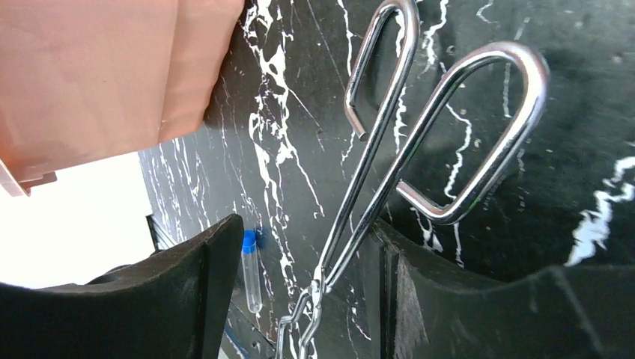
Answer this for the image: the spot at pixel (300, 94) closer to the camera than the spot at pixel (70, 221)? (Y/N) Y.
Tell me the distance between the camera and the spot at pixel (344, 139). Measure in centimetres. 15.3 centimetres.
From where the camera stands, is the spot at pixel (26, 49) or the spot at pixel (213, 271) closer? The spot at pixel (213, 271).
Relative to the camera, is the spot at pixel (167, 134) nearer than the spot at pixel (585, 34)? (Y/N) N.
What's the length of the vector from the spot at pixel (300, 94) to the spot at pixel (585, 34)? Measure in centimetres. 12.0 centimetres.
